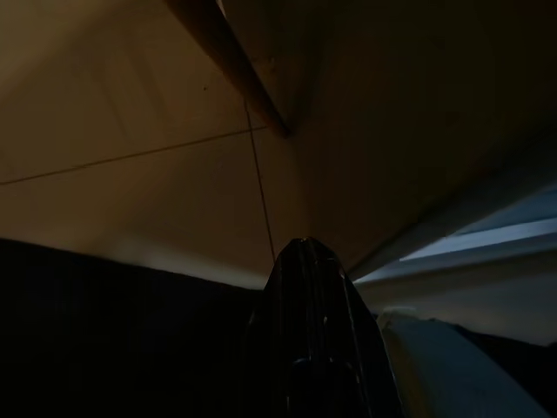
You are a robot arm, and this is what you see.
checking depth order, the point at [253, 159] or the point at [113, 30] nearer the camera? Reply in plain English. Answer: The point at [253, 159], I think.
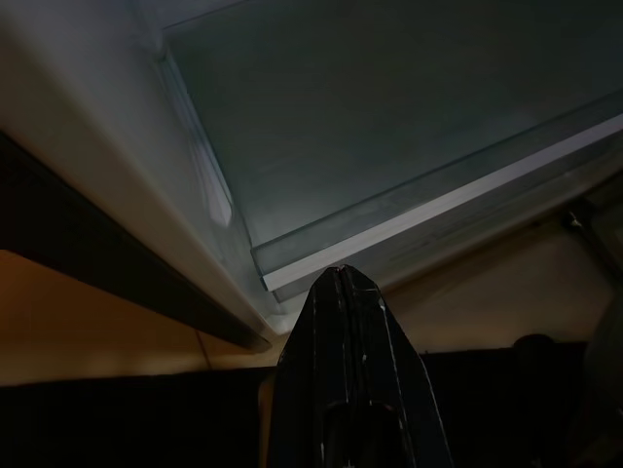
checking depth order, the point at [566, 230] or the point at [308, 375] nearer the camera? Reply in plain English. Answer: The point at [308, 375], I think.
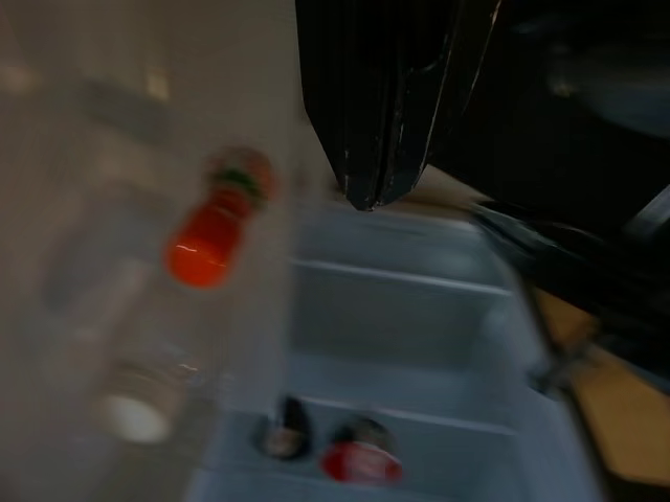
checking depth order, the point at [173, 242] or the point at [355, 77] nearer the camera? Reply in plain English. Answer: The point at [355, 77], I think.
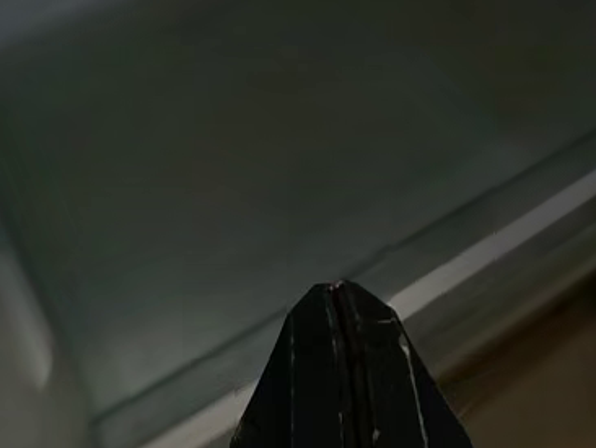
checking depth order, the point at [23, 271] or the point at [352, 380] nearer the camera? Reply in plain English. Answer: The point at [352, 380], I think.
